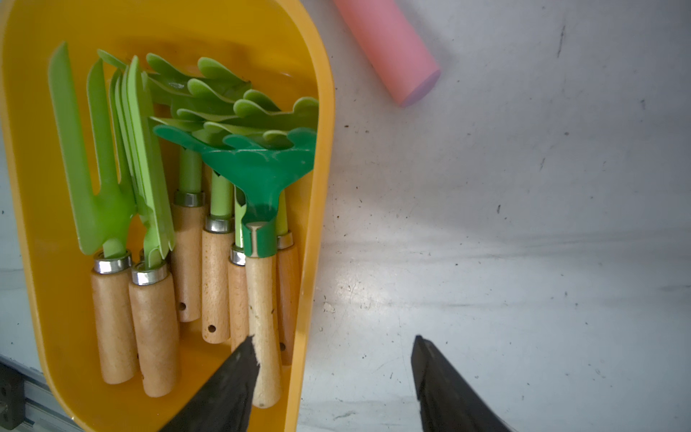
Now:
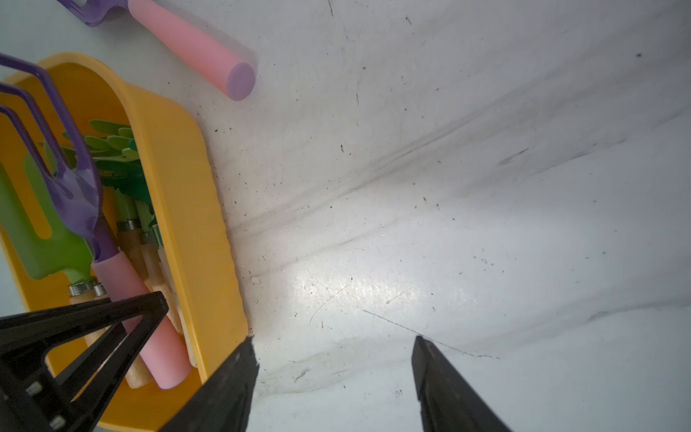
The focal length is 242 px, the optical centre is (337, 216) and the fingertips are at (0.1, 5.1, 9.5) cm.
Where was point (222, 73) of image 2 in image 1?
[413, 75]
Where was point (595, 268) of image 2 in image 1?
out of view
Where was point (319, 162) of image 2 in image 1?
[464, 213]
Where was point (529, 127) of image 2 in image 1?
out of view
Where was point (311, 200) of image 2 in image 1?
[436, 249]
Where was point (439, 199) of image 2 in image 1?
[581, 300]
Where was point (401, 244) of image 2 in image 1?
[518, 328]
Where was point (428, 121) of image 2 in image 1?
[611, 219]
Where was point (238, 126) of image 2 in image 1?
[377, 133]
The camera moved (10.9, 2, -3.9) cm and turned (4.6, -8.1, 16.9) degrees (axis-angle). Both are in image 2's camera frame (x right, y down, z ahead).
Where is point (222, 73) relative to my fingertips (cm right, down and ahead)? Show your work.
Match in image 1: (413, 75)
Lens distortion: small
Corrected for the turn = (413, 75) rotated by (-4.6, 8.1, -16.9) degrees = (405, 74)
Shift in x = 405 - 222 = 183 px
Pixels from centre = 405 - 337 = 68 px
Depth = (focal length · move right - pixels from centre · move ahead) / shift = (242 · 10.9 - 68 · (-3.9)) / 183 = (2637.8 - (-265.2)) / 183 = 2903 / 183 = 15.9 cm
Right of the camera ≈ -7.5 cm
Down from the camera ≈ -8.8 cm
From the fingertips = (right, down, depth) - fingertips = (-7.5, -8.8, 15.9) - (0.1, 5.1, 9.5) = (-7.6, -13.9, 6.4) cm
Between the fingers? no
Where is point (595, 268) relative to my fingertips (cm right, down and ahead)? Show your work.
Match in image 1: out of view, so can't triangulate
Depth ≈ 14.5 cm
Right of the camera ≈ 15.5 cm
Down from the camera ≈ 2.9 cm
From the fingertips = (right, down, depth) - fingertips = (15.5, 2.9, 14.5) - (0.1, 5.1, 9.5) = (15.4, -2.2, 5.0) cm
Between the fingers? no
